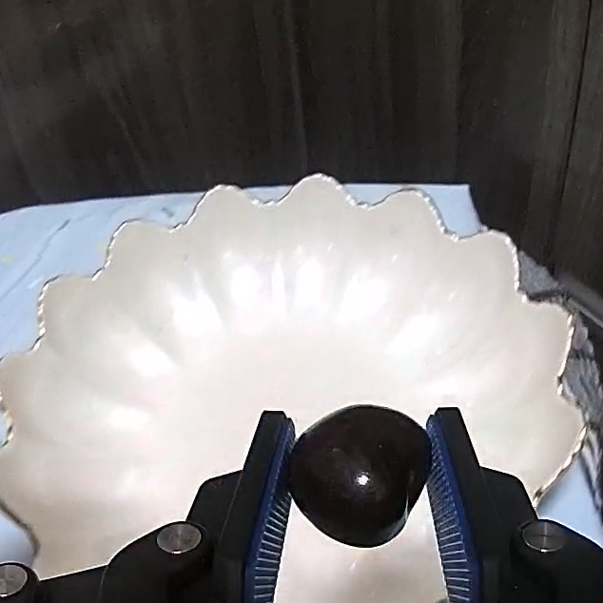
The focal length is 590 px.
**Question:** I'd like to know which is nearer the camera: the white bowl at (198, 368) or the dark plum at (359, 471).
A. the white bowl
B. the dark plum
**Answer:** B

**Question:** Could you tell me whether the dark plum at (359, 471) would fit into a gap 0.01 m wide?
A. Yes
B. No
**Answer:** B

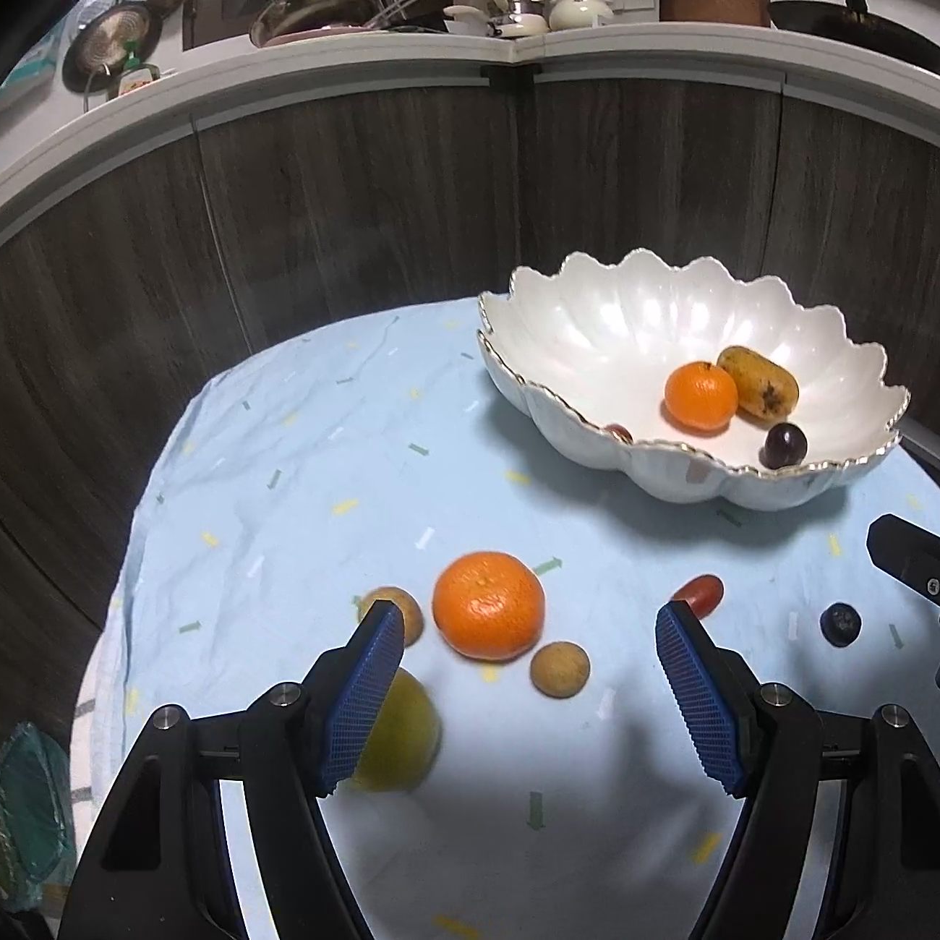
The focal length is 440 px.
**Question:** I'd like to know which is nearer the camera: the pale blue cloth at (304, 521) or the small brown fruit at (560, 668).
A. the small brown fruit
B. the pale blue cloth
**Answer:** A

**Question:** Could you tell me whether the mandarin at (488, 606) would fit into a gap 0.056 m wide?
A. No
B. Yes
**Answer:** B

